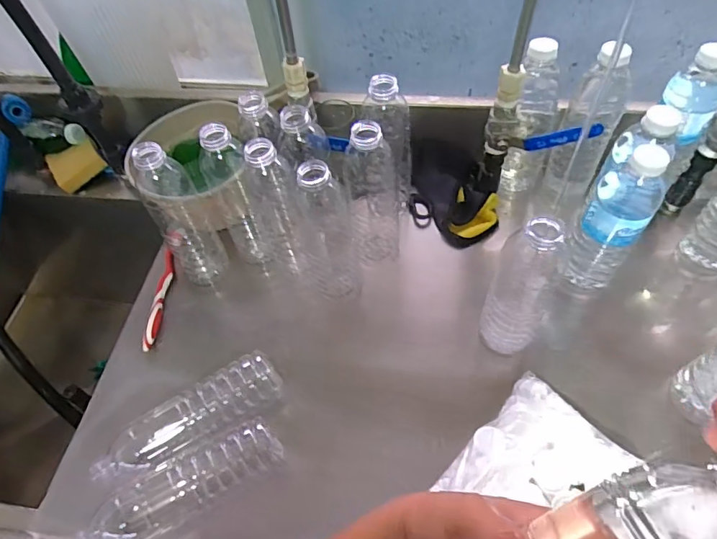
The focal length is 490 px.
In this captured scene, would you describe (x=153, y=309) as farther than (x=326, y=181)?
Yes

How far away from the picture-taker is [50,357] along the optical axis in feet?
3.64

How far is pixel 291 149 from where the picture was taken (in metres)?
0.54

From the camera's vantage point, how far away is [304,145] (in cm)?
54.0

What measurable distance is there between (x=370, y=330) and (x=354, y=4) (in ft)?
1.48

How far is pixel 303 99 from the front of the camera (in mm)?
597

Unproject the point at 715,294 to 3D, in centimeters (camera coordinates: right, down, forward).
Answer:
(45.4, 3.2, 61.6)

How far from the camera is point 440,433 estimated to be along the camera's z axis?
598mm

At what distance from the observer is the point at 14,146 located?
0.78m

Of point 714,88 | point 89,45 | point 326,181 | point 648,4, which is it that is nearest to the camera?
point 326,181

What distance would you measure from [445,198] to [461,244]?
0.07m

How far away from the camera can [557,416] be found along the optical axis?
484 millimetres

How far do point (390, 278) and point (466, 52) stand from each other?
342mm

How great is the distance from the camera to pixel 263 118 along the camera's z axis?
0.56m

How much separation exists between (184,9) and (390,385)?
2.089 feet

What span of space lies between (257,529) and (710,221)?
0.61 m

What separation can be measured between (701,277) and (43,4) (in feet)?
3.10

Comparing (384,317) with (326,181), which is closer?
(326,181)

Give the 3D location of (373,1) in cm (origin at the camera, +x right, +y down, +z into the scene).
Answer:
(2.0, -37.0, 67.1)

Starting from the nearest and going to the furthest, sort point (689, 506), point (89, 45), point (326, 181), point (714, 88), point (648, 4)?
point (689, 506) < point (326, 181) < point (714, 88) < point (648, 4) < point (89, 45)

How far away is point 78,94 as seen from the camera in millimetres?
651

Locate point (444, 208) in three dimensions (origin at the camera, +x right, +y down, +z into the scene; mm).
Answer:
(120, -85, 675)
